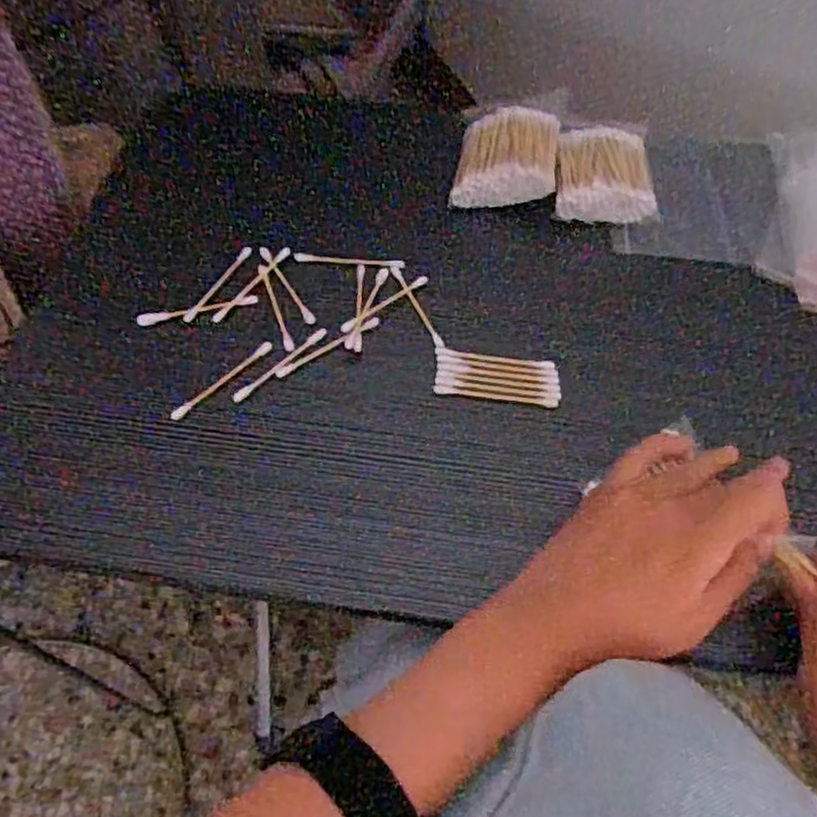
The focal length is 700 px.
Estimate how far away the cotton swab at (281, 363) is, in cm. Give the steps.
Edge pixels: (233, 401), (326, 330)
Actual size ≈ 6.8 cm
Apparent size = √((326 - 233)² + (401 - 330)²) = 117 px
Depth = focal length × actual size / apparent size = 700 × 6.8 / 117 = 40.7 cm
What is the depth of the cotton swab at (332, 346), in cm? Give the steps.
Edge pixels: (275, 376), (379, 319)
Actual size ≈ 7.0 cm
Apparent size = √((379 - 275)² + (376 - 319)²) = 119 px
Depth = focal length × actual size / apparent size = 700 × 7.0 / 119 = 41.2 cm
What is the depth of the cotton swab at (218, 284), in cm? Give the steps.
Edge pixels: (251, 247), (184, 321)
Actual size ≈ 6.2 cm
Apparent size = √((251 - 184)² + (321 - 247)²) = 100 px
Depth = focal length × actual size / apparent size = 700 × 6.2 / 100 = 43.4 cm
